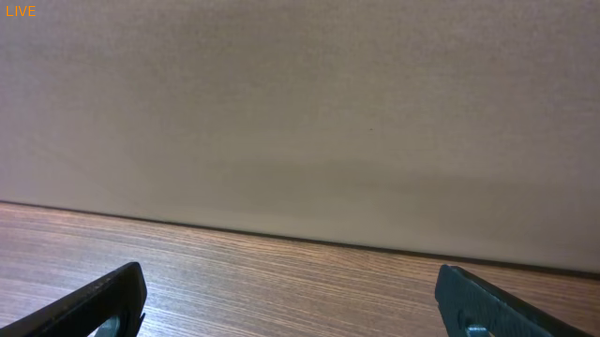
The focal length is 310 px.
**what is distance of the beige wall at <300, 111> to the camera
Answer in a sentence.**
The distance from the camera to the beige wall at <300, 111> is 23.3 centimeters.

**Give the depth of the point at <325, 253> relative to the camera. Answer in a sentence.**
Measured from the camera, the point at <325, 253> is 35.1 centimeters away.

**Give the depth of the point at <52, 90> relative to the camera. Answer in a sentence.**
The distance between the lens and the point at <52, 90> is 26.7 centimeters.

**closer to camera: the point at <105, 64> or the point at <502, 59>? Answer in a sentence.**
The nearer to the camera, of the point at <105, 64> and the point at <502, 59>, is the point at <502, 59>.

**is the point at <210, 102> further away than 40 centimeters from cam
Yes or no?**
No

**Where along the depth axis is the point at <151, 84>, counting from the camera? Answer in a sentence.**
The depth of the point at <151, 84> is 24.2 centimeters.

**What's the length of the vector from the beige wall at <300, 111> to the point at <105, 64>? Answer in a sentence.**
The direct distance between the beige wall at <300, 111> and the point at <105, 64> works out to 15.7 centimeters.

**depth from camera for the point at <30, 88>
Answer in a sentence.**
The distance between the lens and the point at <30, 88> is 27.1 centimeters.

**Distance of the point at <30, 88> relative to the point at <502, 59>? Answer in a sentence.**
A straight line from the point at <502, 59> to the point at <30, 88> would be 37.4 centimeters long.

